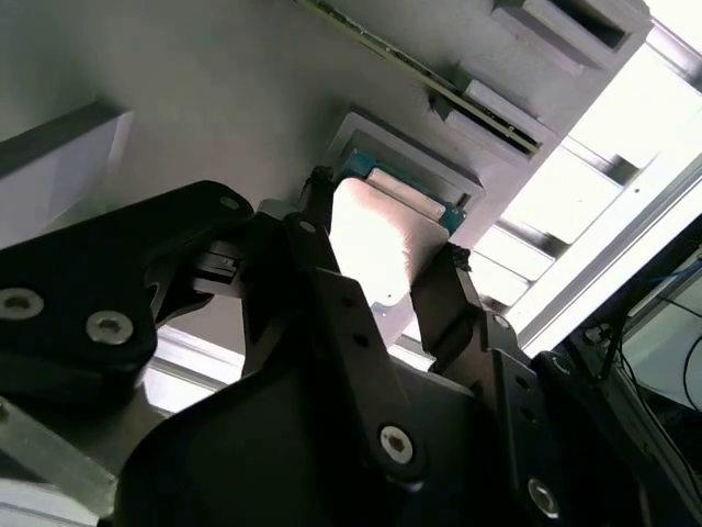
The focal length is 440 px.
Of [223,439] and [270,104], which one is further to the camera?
[270,104]

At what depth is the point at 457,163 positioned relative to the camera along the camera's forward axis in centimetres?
16.4

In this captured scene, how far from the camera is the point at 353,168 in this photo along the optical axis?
0.442 ft

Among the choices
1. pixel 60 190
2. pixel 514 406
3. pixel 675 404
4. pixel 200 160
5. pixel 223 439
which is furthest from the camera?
pixel 675 404

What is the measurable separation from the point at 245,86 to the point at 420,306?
0.320 ft

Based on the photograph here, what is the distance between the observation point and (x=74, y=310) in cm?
6.4

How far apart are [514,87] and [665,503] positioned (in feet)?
0.414

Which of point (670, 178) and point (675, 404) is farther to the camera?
point (675, 404)

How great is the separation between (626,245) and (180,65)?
195mm

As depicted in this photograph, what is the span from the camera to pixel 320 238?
0.107 m

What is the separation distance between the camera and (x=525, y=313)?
0.212 m

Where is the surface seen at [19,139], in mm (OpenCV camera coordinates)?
(-91, -34, 119)

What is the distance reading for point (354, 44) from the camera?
144 millimetres

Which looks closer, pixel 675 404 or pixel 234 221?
pixel 234 221

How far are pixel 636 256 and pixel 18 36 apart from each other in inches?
10.05

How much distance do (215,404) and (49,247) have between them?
1.51 inches

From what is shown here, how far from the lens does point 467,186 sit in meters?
0.158

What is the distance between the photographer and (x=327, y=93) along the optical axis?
153mm

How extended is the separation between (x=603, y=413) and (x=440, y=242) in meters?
0.070

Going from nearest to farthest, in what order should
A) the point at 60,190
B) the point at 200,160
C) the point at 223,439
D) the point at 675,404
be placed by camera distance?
the point at 223,439, the point at 60,190, the point at 200,160, the point at 675,404

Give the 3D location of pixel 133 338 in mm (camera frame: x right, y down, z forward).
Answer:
(-32, 11, 64)

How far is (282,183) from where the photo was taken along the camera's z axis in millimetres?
171

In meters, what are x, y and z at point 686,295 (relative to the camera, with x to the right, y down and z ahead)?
(0.831, 0.085, 1.060)
